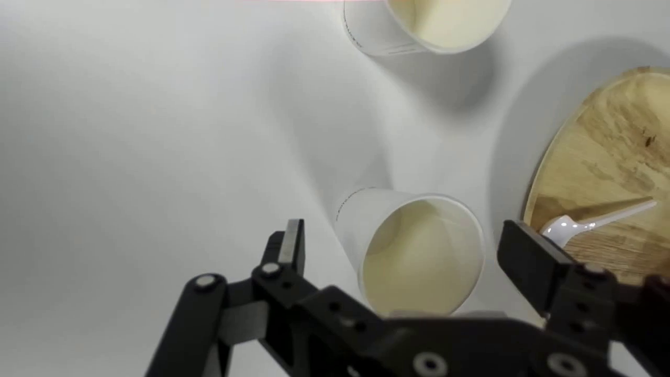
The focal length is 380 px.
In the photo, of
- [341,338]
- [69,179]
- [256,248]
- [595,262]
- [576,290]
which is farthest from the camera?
[595,262]

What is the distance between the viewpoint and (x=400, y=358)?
74 mm

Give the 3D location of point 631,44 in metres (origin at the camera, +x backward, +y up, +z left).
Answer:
(-0.338, 0.129, -0.261)

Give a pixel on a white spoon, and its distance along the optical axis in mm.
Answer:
(613,217), 356 mm

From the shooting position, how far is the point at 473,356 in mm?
85

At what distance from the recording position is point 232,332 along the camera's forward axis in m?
0.110

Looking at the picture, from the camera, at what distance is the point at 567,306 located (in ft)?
0.320

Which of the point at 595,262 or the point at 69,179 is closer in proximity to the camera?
the point at 69,179

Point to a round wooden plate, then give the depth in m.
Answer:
[596,146], 0.342 m

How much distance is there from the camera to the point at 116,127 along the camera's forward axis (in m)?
0.235

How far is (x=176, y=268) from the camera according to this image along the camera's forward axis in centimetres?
26.2

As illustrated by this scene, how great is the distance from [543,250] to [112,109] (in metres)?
0.241

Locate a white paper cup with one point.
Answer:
(424, 256)

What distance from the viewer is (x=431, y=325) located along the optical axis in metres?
0.095

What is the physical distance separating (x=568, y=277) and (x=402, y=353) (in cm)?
7.7

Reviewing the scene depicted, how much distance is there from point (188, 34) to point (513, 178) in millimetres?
275

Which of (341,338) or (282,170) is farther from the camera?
(282,170)

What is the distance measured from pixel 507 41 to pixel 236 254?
265mm

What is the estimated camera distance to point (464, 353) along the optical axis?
8.5cm

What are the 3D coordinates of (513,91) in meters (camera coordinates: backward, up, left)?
(-0.313, 0.081, -0.146)
